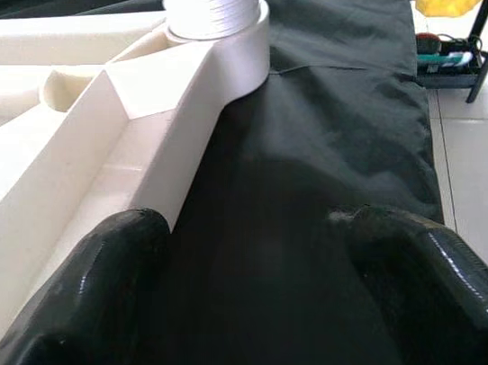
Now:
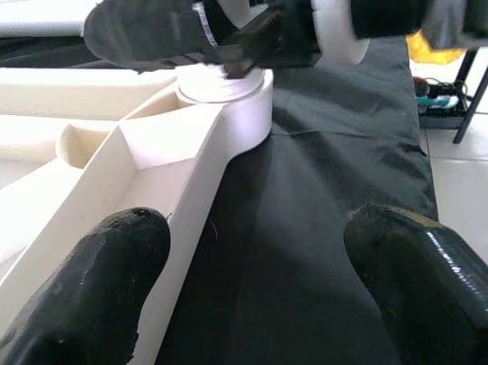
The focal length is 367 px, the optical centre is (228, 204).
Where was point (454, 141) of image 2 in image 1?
[467, 100]
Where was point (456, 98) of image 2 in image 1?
[469, 54]
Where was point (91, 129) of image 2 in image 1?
[76, 75]
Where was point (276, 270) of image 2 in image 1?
[267, 204]
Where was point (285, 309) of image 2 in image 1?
[275, 240]
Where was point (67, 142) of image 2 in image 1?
[53, 88]
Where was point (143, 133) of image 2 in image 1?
[130, 76]
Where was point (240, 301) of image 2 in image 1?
[230, 234]
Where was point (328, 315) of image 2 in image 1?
[317, 242]
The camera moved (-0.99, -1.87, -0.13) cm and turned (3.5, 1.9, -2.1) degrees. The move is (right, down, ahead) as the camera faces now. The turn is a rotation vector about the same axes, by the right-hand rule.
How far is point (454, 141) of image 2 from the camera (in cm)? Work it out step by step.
Same point in image 1: (467, 100)
Lens distortion: small
Without the rotation = (467, 100) rotated by (-3.5, -1.9, 2.1) degrees = (450, 134)
Shift in y = 134 - 141 = -7 px, too small to triangulate
Estimated depth ≈ 96.8 cm
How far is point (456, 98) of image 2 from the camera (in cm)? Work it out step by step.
Same point in image 1: (469, 54)
Lens distortion: small
Without the rotation = (469, 54) rotated by (-3.5, -1.9, 2.1) degrees = (452, 91)
Shift in y = 91 - 98 = -7 px, too small to triangulate
Estimated depth ≈ 94.0 cm
